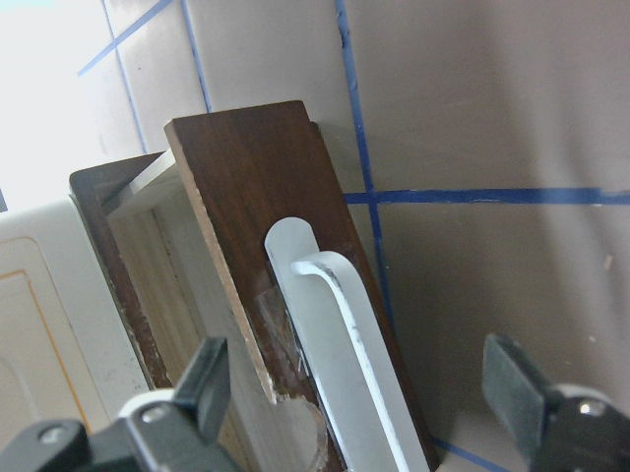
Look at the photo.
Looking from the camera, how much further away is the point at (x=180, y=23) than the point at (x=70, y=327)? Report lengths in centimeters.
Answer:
23.7 cm
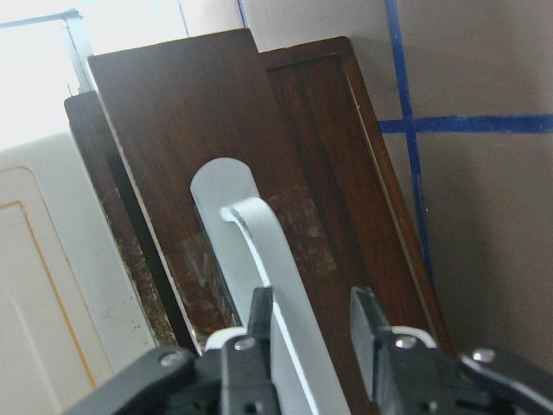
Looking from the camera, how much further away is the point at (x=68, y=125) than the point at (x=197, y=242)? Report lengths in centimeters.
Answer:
5.1 cm
